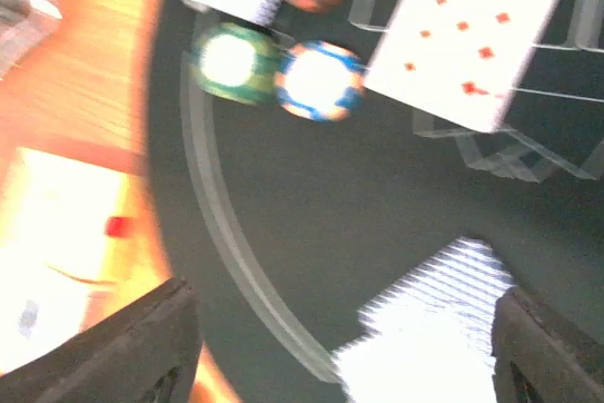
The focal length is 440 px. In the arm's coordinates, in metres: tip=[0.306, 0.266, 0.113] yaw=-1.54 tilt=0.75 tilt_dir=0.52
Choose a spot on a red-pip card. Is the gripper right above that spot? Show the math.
Red-pip card: at (476, 3)
Going straight down, the gripper lands at: (447, 277)
Offset right in the image ≈ 0.019 m
Offset up in the image ≈ 0.124 m
Image right, in the arm's axes = (cos(yaw), sin(yaw)) = (cos(-1.54), sin(-1.54)) = (0.031, -1.000)
Image up, in the arm's axes = (-sin(yaw), cos(yaw)) = (1.000, 0.031)
Move = offset right * image right + offset up * image up = 0.019 * (0.031, -1.000) + 0.124 * (1.000, 0.031) = (0.125, -0.015) m
Goal = tip + move = (0.306, 0.266) + (0.125, -0.015) = (0.431, 0.251) m
Distance to move = sqrt(0.125^2 + (-0.015)^2) = 0.126 m
Lined up (within 0.02 m)? 0.126 >= 0.02, so no
